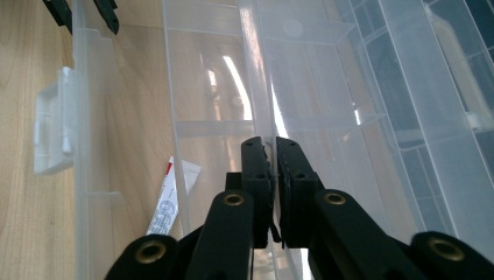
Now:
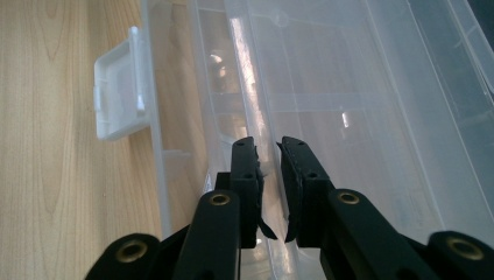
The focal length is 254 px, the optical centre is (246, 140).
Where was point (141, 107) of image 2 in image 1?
[66, 149]
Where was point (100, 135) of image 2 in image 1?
[38, 170]
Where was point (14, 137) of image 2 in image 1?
out of view
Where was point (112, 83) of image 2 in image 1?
[51, 118]
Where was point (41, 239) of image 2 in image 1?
out of view
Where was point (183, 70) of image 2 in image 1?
[141, 93]
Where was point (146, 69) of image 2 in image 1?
[74, 110]
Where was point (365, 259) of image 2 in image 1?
on the gripper
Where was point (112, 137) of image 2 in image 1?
[49, 172]
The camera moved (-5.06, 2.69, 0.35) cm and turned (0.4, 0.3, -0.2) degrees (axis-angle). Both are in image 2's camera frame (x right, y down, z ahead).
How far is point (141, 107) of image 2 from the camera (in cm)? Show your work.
Match in image 1: (66, 149)
Lens distortion: small
Without the rotation = (66, 149) rotated by (-0.4, -0.3, 0.2) degrees = (64, 150)
Shift in x = 64 - 141 = -77 px
Pixels from centre = 64 - 246 = -182 px
Depth = (focal length * move right - pixels from centre * move ahead) / shift = (254 * (-5.06) - (-182) * 0.35) / (-77) = (-1285.24 - (-63.7)) / (-77) = -1221.54 / (-77) = 15.9 cm
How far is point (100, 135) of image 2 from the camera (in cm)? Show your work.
Match in image 1: (38, 170)
Lens distortion: small
Without the rotation = (38, 170) rotated by (-0.4, -0.3, 0.2) degrees = (35, 171)
Shift in x = 35 - 100 = -65 px
Pixels from centre = 35 - 246 = -211 px
Depth = (focal length * move right - pixels from centre * move ahead) / shift = (254 * (-5.06) - (-211) * 0.35) / (-65) = (-1285.24 - (-73.85)) / (-65) = -1211.39 / (-65) = 18.6 cm
